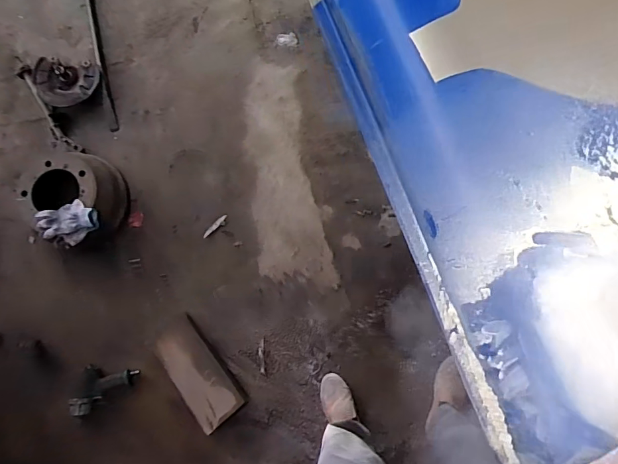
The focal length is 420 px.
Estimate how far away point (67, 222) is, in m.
1.272
